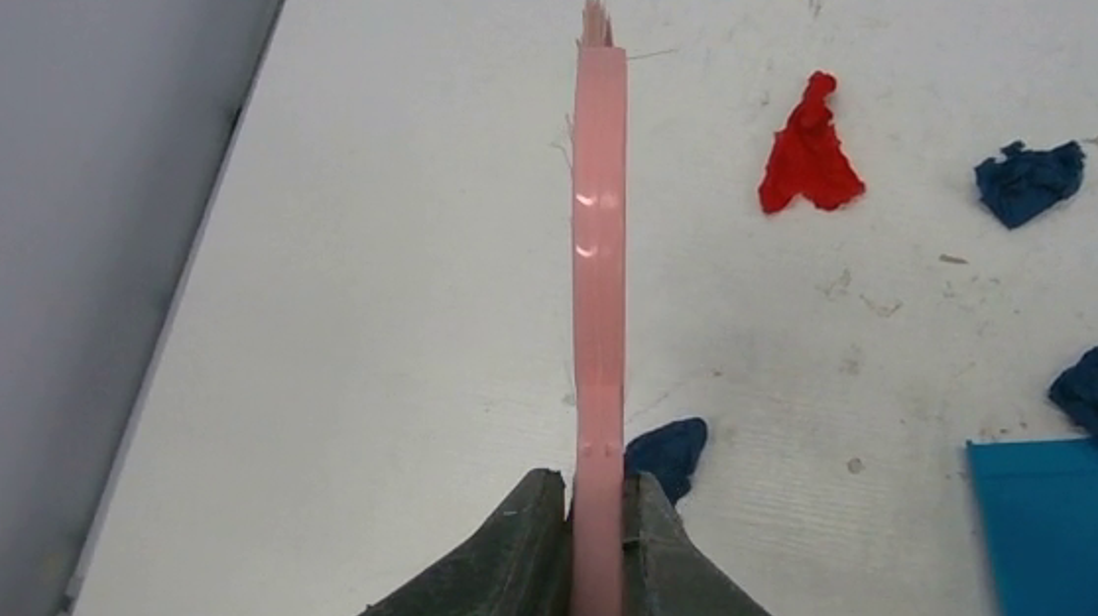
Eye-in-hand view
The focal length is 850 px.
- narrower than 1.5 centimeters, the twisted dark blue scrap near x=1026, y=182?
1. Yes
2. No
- 2.
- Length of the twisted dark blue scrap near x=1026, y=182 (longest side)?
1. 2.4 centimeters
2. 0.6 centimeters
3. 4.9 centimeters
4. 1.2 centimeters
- 3.
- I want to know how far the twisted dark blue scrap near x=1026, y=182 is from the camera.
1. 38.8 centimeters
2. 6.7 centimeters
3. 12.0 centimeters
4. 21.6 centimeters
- 1.
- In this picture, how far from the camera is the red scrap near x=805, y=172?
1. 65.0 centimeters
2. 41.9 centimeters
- 2.
